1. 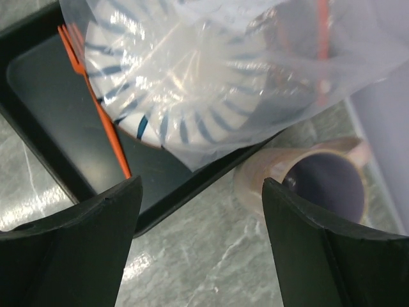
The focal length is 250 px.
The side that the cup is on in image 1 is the right.
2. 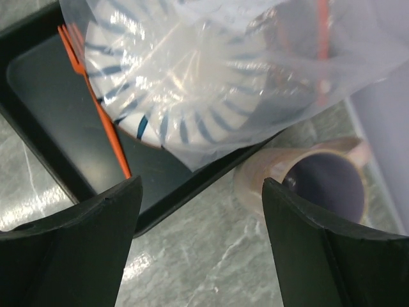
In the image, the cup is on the right.
